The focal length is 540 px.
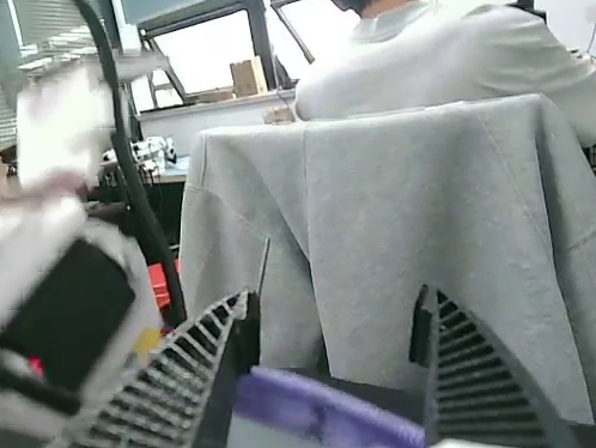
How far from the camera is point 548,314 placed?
1.638 ft

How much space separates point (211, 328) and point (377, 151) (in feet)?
1.492

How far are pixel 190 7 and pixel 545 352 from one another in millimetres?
2742

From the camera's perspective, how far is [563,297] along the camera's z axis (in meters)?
0.509

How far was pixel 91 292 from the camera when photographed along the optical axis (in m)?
0.131

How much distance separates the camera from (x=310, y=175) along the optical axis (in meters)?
0.603

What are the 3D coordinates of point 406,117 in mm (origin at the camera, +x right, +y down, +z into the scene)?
(107, -104, 530)

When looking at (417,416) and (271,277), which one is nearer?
(417,416)

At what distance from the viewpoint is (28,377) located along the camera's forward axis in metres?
0.116

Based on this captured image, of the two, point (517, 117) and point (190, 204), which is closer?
point (517, 117)

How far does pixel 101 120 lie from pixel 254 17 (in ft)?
8.738

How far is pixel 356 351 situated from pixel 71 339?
19.19 inches

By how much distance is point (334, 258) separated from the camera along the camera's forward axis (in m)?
0.594

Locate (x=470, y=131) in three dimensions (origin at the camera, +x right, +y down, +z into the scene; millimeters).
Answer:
(161, -86, 501)

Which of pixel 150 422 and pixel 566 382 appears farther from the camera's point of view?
pixel 566 382

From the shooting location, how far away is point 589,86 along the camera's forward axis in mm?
595

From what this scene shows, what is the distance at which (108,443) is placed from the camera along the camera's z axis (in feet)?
0.274

